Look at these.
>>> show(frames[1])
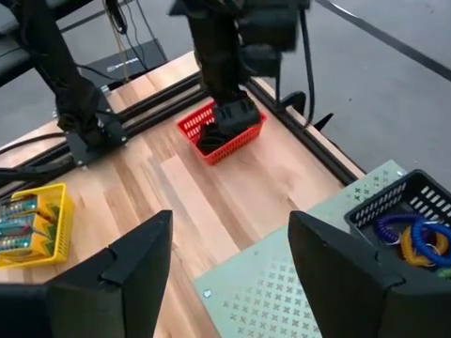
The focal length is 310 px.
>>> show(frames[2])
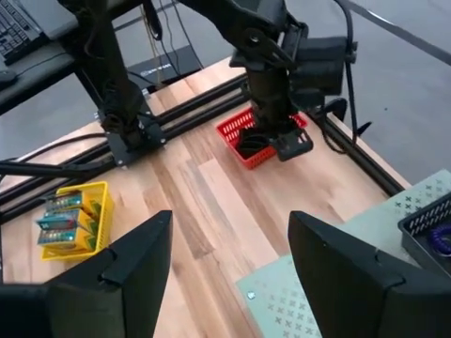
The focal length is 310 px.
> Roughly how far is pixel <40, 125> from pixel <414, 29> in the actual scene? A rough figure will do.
2627 mm
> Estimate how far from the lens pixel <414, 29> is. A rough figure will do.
2123 mm
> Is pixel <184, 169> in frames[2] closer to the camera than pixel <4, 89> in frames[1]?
yes
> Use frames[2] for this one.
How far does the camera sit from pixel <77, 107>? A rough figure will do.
2100 mm
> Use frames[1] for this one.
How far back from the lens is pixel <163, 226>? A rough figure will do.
88 mm
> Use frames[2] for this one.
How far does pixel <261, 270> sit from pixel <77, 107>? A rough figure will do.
2113 mm
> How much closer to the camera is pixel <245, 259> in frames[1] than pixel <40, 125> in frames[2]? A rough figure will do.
1667 mm
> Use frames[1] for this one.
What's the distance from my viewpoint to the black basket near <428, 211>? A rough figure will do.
379 mm
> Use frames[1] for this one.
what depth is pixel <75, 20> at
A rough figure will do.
2578 mm
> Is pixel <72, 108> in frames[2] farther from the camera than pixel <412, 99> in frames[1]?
yes
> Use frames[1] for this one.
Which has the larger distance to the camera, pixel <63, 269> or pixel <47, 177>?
pixel <47, 177>
